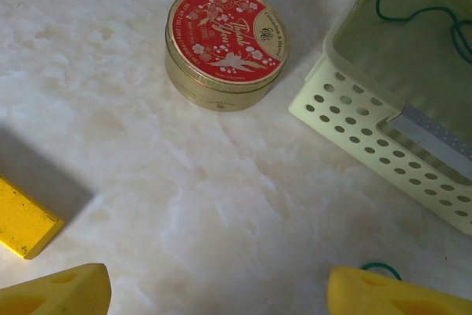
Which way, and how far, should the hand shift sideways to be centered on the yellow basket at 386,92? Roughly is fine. From here, 10 cm to the right.
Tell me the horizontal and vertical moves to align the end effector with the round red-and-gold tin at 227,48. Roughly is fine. The offset is 1 cm to the right and 5 cm up.
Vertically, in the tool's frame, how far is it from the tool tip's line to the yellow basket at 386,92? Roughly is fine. Moving 3 cm up aligns it.
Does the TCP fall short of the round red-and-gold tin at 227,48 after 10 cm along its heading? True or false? True
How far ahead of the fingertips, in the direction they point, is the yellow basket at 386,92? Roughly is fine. About 12 cm, forward only.
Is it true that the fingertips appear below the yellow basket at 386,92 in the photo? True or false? True.
